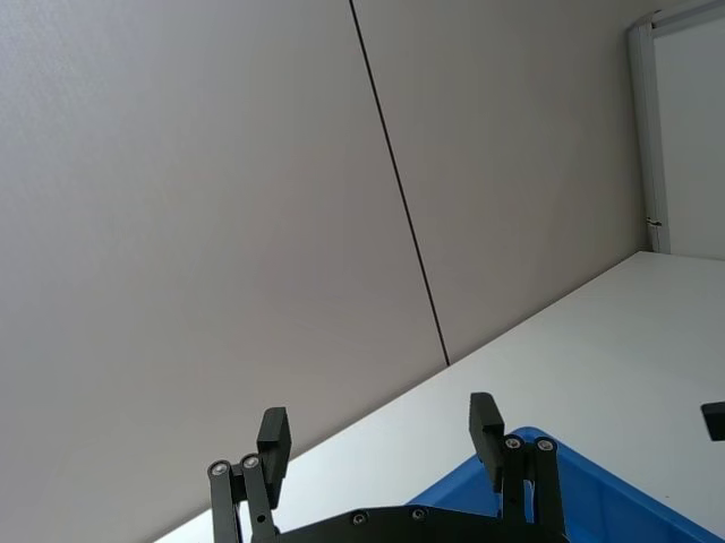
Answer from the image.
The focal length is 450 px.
What distance is point (508, 396) from the camera at (mm)?
Answer: 512mm
Tell me the distance from the viewpoint to point (43, 255). Answer in mm.
Answer: 378mm
Please compare point (82, 195) and point (323, 468) and say which is nearer to the camera.
Answer: point (82, 195)
Depth comparison between point (211, 156) and point (485, 333): which is farther?
Answer: point (485, 333)
What's the depth of point (646, 428) in this frame (mm)?
Answer: 413mm
